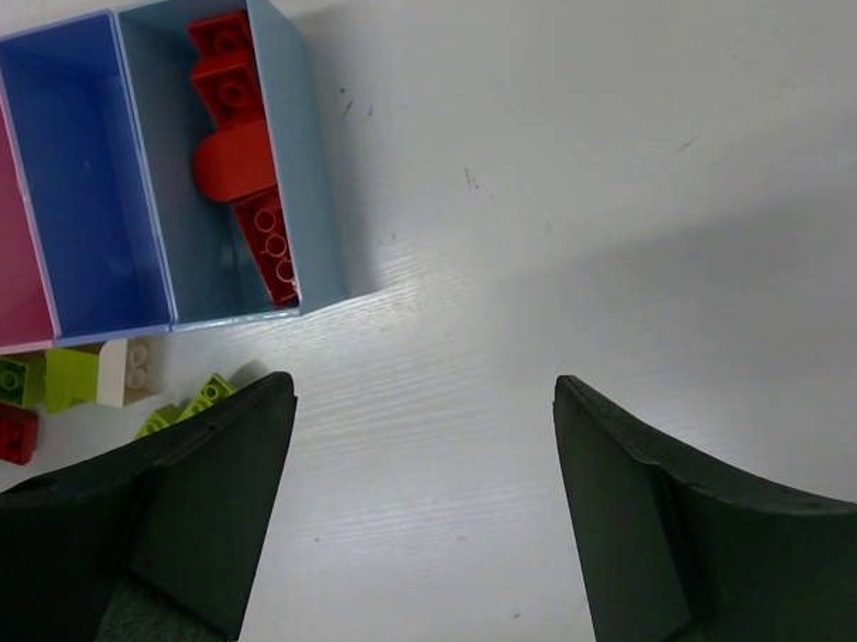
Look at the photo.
| the end light blue bin at column 215, row 284 observed depth | 0.329 m |
| left or right the end light blue bin at column 215, row 284 | left |
